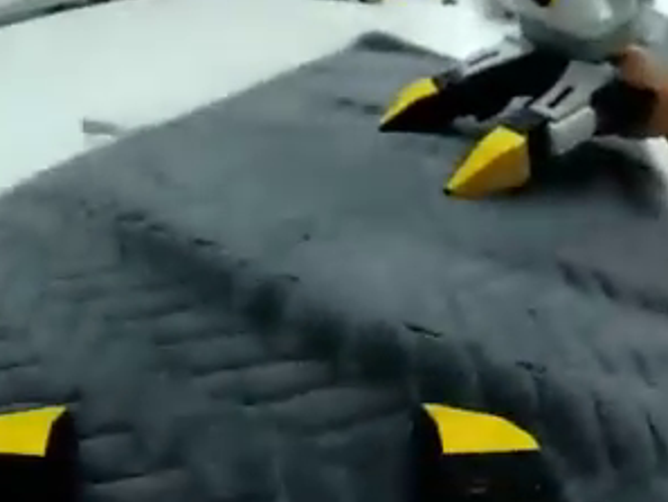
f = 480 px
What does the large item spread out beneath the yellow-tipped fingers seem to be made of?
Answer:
It seems to be made of soft fabric.
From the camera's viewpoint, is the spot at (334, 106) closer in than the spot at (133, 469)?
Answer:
no
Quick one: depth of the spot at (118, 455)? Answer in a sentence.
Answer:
The depth of the spot at (118, 455) is 11.3 cm.
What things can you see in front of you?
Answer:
A cloth, a white table and yellow-tipped grippers.
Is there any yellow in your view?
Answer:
Yes, there is.
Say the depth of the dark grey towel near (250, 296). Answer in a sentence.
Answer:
Relative to the camera, the dark grey towel near (250, 296) sits at a depth of 17.1 cm.
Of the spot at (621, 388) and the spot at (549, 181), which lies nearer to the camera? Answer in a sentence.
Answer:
For the spot at (621, 388) versus the spot at (549, 181), closer to the camera is the spot at (621, 388).
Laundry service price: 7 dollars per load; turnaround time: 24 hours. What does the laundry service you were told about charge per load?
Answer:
The laundry service charges 7 dollars per load.
